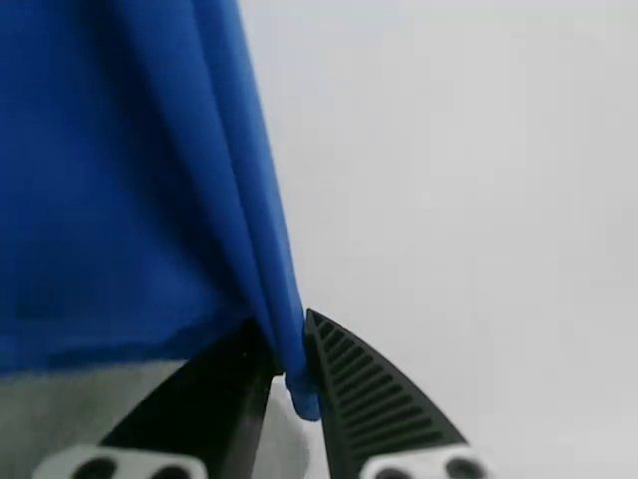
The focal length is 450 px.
How far does the camera sit from the point at (224,397), in centimeters? 9.3 cm
Looking at this photo, what's the depth of the point at (128,435), in centimeters? 7.9 cm
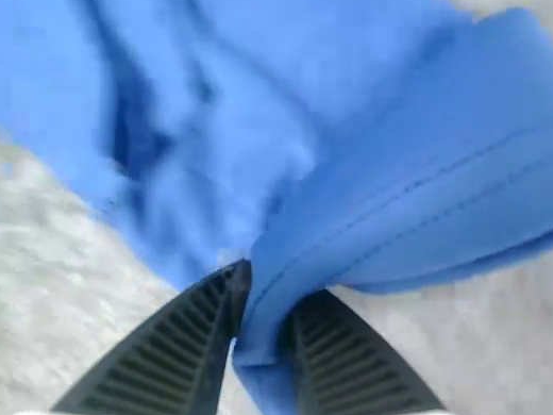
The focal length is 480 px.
How far does the camera sit from the point at (281,317), in centimeters? 12.0 cm
Looking at this photo, what's the depth of the point at (162,112), in centimeters? 17.7 cm
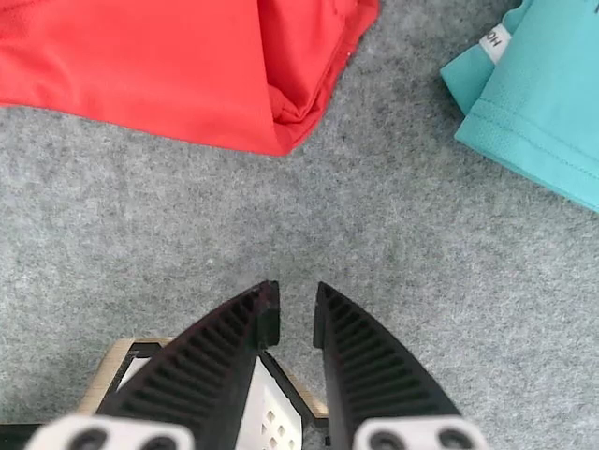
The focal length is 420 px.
How far does the camera sit from the point at (525,23), in centimeters? 15.6 cm
Looking at this photo, what's the depth of the point at (366,22), in centimeters? 16.9 cm
